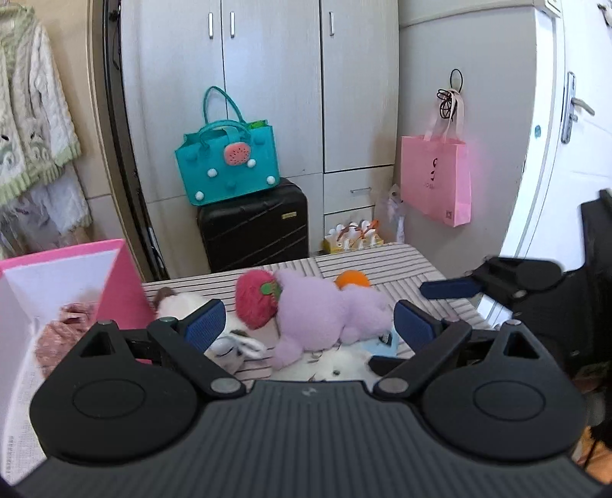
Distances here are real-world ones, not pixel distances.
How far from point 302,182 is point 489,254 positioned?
703mm

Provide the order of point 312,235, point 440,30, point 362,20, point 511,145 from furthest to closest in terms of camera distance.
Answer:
point 312,235, point 362,20, point 440,30, point 511,145

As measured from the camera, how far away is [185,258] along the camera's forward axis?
1.045 m

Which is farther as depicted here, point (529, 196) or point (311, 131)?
point (311, 131)

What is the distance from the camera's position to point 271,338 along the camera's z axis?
0.852 feet

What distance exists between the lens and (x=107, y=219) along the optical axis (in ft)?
3.134

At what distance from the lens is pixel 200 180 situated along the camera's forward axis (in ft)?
2.490

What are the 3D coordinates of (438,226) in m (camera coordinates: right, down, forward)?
(0.467, -0.035, 0.941)

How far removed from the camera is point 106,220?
955 mm

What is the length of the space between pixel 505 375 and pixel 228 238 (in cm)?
82.3

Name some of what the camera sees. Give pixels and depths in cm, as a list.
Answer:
- pink open box [119, 276]: 18.9 cm
- pink bag [436, 176]: 81.8 cm
- red strawberry plush [254, 303]: 25.2 cm
- orange ball [352, 279]: 28.4 cm
- teal bag [230, 161]: 74.8 cm
- black suitcase [254, 230]: 84.1 cm

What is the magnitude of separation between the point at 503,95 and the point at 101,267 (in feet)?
2.882

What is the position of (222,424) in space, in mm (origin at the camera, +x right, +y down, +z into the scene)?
(-15, 34, 42)

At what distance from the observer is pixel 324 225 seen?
47.22 inches

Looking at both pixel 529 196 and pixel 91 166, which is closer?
pixel 529 196

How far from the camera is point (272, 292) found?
0.258 meters

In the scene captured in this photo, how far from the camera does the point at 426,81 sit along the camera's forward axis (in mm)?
849

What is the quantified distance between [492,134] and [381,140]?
513mm
